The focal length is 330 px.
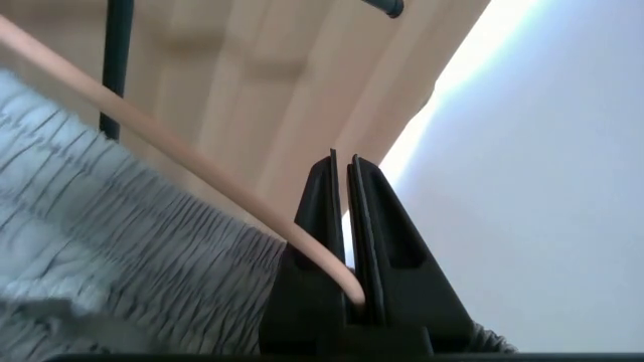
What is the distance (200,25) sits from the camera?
0.52 meters

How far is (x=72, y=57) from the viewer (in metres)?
0.45

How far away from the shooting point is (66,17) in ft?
1.36

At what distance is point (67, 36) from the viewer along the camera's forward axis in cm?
43.1

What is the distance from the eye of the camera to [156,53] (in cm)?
51.5
